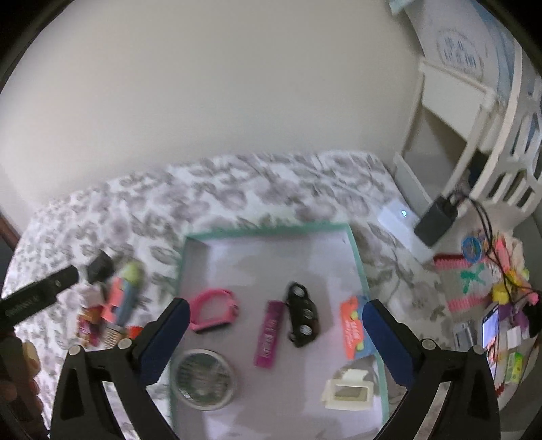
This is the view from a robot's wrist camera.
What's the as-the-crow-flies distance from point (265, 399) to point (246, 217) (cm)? 26.1
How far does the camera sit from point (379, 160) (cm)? 42.3
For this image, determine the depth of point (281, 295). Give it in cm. 25.1
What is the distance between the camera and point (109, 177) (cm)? 43.8
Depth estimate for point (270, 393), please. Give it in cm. 18.3
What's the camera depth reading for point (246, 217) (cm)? 33.0
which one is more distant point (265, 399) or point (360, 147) point (360, 147)
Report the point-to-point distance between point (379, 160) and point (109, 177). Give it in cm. 71.8
